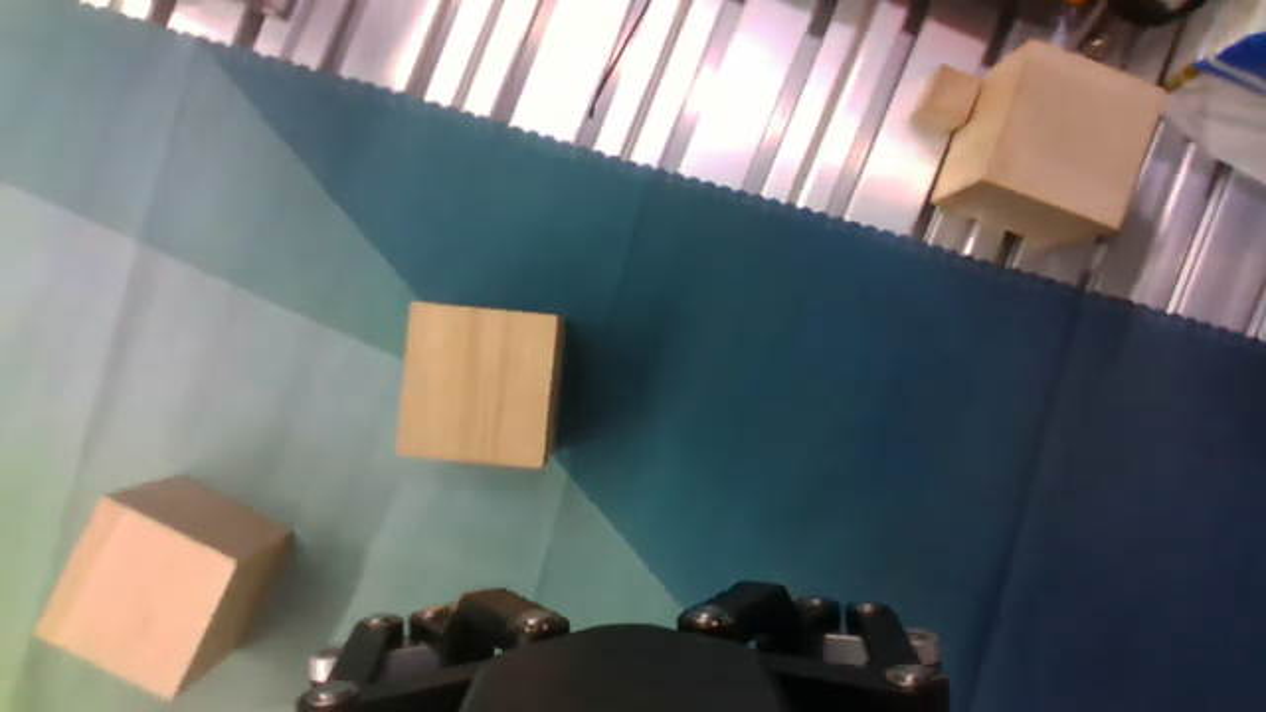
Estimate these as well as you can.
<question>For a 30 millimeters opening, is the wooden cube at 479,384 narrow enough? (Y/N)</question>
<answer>N</answer>
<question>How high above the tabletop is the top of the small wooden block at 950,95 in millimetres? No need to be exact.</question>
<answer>18 millimeters</answer>
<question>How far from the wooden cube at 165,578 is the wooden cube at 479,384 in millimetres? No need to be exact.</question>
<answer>141 millimeters</answer>
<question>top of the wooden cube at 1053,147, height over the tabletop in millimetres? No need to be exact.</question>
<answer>60 millimeters</answer>
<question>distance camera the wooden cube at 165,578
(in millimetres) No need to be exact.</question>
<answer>343 millimeters</answer>
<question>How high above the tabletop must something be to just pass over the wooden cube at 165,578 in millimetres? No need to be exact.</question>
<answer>59 millimeters</answer>
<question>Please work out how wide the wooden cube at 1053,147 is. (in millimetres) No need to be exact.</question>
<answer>66 millimeters</answer>
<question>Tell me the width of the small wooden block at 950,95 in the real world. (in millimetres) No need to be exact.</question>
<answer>22 millimeters</answer>
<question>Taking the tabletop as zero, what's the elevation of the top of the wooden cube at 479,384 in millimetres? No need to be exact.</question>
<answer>62 millimeters</answer>
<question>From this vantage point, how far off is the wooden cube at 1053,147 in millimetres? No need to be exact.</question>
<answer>347 millimeters</answer>
